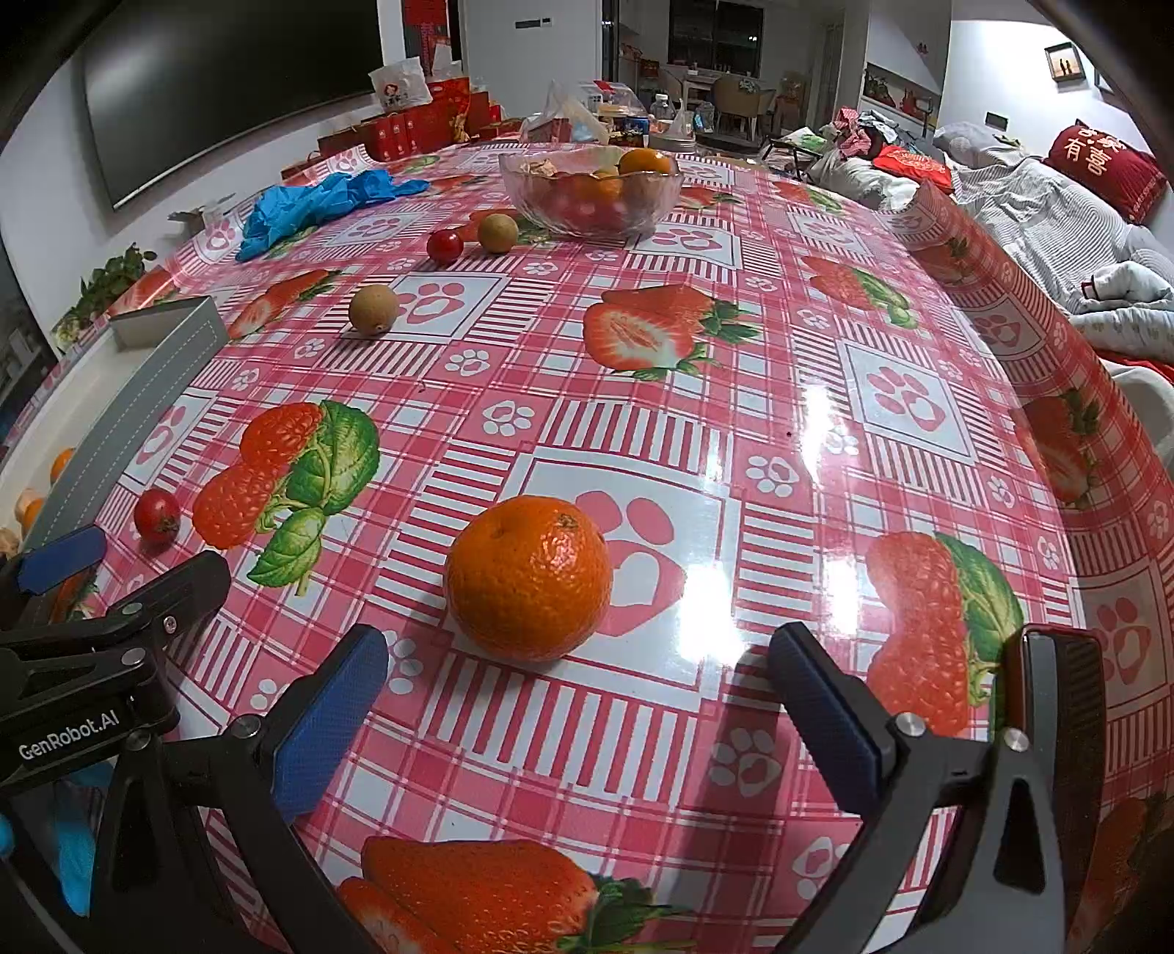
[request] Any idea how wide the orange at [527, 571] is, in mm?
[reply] 36 millimetres
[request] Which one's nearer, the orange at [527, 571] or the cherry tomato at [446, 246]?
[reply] the orange
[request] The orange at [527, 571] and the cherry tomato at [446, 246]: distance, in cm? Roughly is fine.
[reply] 23 centimetres
